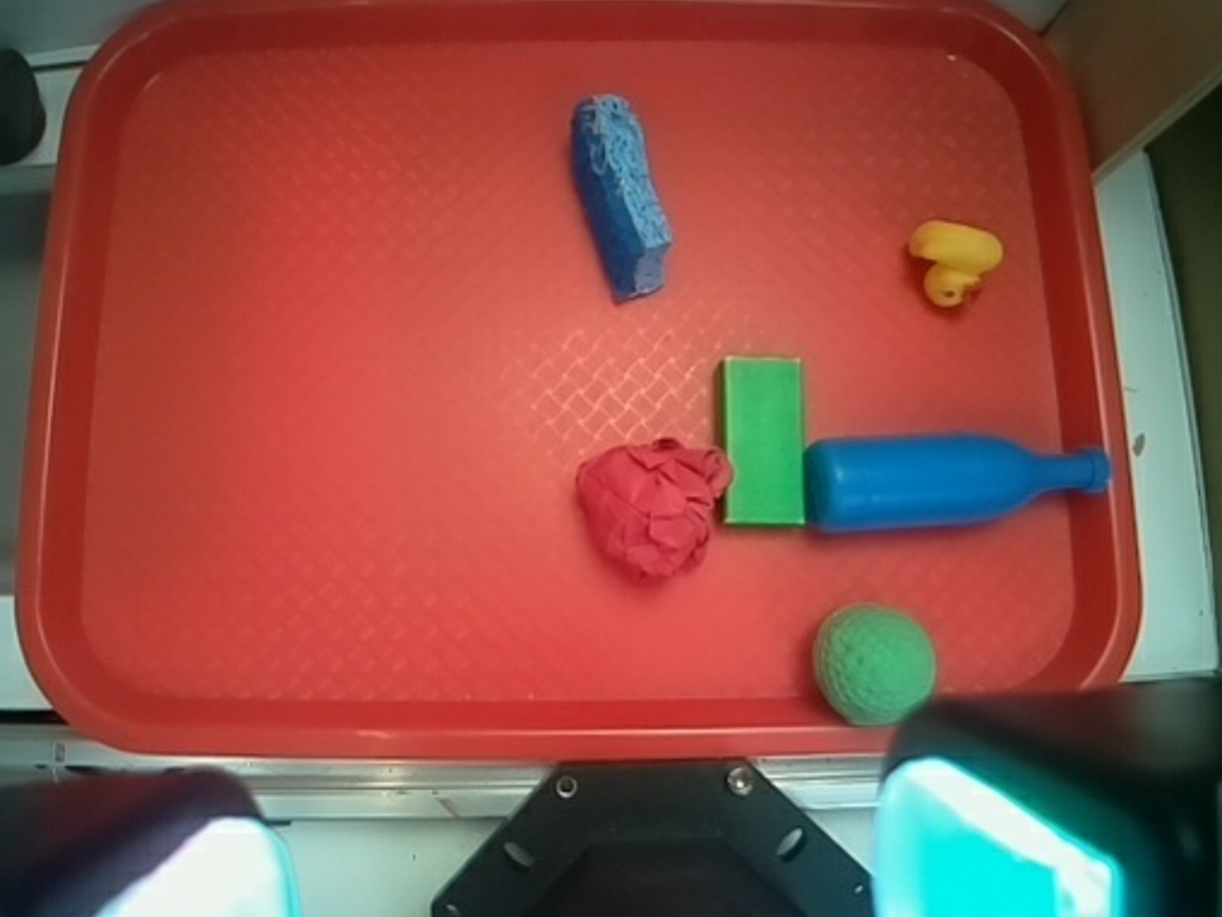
Select the object that is smaller in real life: the green rectangular block at [764, 442] or the red plastic tray at [342, 514].
Answer:
the green rectangular block
Seen from the wrist camera, is moving the red plastic tray at [342, 514] toward the green rectangular block at [764, 442] a move to the right or to the left?
Answer:
right
